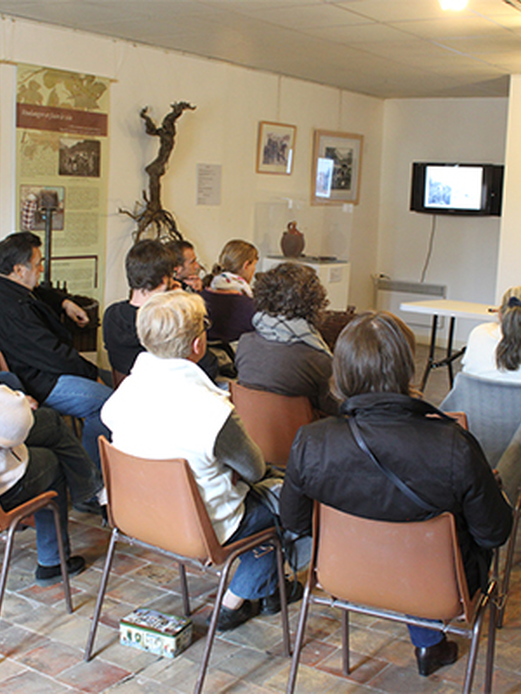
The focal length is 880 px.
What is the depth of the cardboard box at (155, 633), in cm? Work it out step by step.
Edge pixels: (119, 622), (191, 641)
True span ≈ 24.2 cm
Span in pixels = √((191 − 119)² + (641 − 622)²) = 74 px
Distance = focal length × true span / span in pixels = 880 × 24.2 / 74 = 287.8 cm
